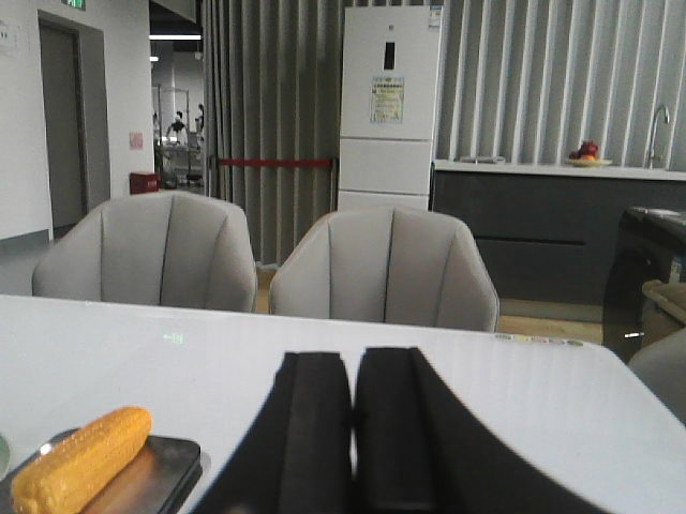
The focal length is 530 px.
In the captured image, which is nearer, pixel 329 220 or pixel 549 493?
pixel 549 493

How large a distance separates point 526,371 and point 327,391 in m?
0.71

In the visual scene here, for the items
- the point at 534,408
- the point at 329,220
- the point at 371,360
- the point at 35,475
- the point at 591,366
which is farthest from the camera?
the point at 329,220

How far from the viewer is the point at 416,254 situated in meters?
1.16

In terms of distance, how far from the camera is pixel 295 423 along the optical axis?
8.6 cm

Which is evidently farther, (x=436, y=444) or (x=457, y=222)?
(x=457, y=222)

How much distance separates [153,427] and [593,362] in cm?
60.1

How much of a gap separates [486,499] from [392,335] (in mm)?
795

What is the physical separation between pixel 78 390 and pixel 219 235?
1.917 ft

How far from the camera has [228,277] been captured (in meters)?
1.14

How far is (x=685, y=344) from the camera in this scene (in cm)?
72.1

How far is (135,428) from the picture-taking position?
439mm

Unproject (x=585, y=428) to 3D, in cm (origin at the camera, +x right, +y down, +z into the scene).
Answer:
(27.4, 20.6, 59.4)

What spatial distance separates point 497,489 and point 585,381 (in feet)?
2.39

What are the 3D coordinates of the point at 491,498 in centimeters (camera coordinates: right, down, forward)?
(1.9, 3.1, 6.5)

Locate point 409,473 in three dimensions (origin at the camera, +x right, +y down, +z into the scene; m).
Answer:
(0.010, 0.034, 0.078)

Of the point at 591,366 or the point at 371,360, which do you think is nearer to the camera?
the point at 371,360

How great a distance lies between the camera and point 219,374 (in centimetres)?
69.7

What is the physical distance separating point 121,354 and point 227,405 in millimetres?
221

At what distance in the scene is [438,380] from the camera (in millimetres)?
98

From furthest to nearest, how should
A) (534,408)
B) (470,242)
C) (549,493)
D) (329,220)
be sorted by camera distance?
(329,220), (470,242), (534,408), (549,493)

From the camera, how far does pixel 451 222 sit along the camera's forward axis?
1.16 m

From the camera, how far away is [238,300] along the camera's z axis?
3.646 feet
